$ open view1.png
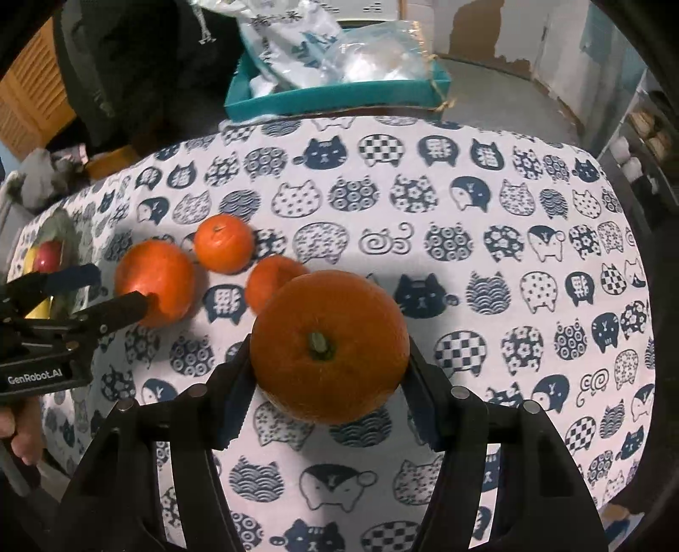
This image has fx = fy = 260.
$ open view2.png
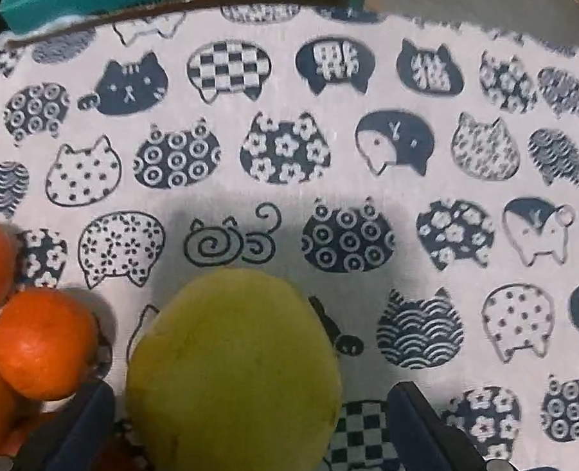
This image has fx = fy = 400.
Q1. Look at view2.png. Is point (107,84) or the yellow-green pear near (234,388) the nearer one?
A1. The yellow-green pear near (234,388).

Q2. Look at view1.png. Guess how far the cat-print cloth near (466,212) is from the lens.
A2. Roughly 196 mm.

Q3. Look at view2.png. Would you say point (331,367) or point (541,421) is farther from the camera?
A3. Point (541,421).

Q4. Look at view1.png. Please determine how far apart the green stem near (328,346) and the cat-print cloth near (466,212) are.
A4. Roughly 183 mm.

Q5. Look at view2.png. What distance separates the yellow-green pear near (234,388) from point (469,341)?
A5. Roughly 114 mm.

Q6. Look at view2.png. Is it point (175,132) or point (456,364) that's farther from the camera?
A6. Point (175,132).

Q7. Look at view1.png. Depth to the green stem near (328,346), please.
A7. Roughly 78 mm.

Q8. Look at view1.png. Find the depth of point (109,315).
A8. Roughly 105 mm.

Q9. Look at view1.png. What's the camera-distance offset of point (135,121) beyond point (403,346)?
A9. Roughly 286 mm.

